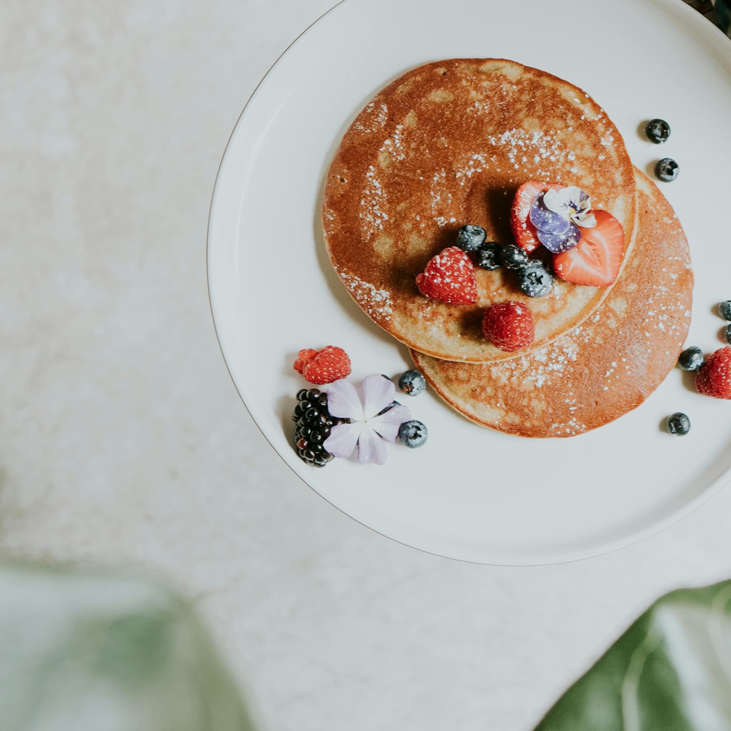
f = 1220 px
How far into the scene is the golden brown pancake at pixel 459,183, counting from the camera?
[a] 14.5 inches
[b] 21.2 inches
[b] 21.2 inches
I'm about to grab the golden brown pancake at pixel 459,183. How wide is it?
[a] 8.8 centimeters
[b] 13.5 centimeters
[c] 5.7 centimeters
[b] 13.5 centimeters
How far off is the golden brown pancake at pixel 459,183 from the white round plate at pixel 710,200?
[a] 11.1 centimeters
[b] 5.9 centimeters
[a] 11.1 centimeters
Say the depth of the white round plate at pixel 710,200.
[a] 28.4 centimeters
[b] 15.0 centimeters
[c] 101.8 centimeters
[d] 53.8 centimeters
[d] 53.8 centimeters
